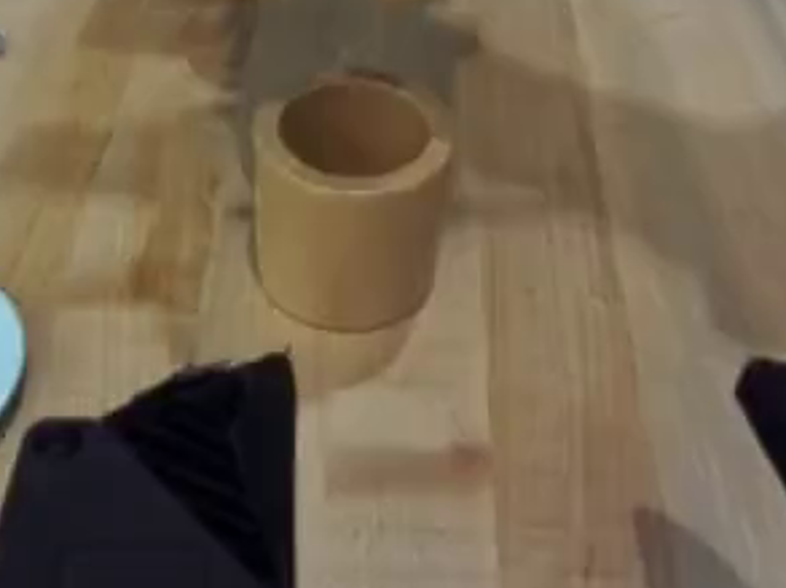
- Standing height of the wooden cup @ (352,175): 5.6 cm
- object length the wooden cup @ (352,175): 7.8 cm
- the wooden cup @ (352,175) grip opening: 5.5 cm
